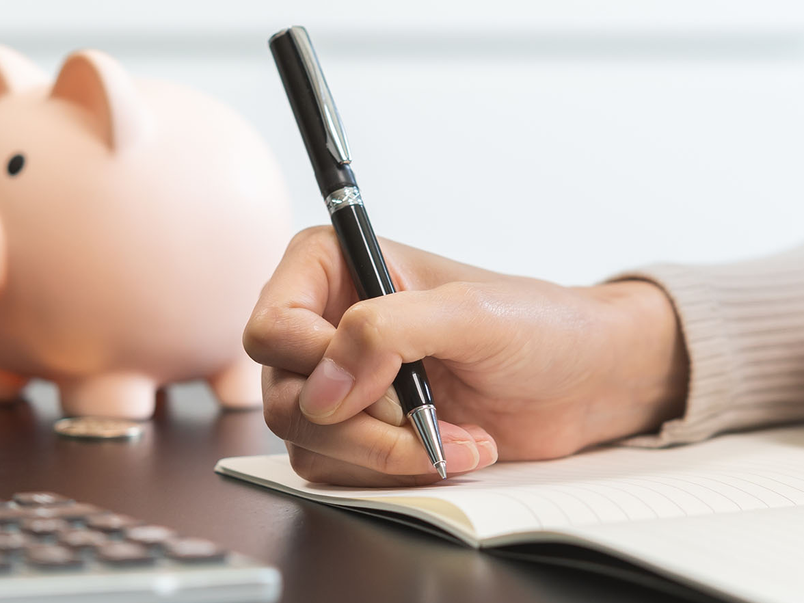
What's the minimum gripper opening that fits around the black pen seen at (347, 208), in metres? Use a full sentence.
The black pen seen at (347, 208) measures 0.009 m across.

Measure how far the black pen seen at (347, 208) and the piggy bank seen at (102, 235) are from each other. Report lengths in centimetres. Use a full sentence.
The vector from the black pen seen at (347, 208) to the piggy bank seen at (102, 235) has a length of 12.4 cm.

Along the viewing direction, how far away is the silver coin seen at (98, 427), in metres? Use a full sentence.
Relative to the camera, the silver coin seen at (98, 427) sits at a depth of 0.514 m.

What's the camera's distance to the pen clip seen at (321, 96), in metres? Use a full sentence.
The camera sees the pen clip seen at (321, 96) at a depth of 0.422 m.

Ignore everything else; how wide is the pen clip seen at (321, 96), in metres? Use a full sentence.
Measured across, the pen clip seen at (321, 96) comes to 0.005 m.

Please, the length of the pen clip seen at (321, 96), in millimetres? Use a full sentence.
The overall length of the pen clip seen at (321, 96) works out to 39 mm.

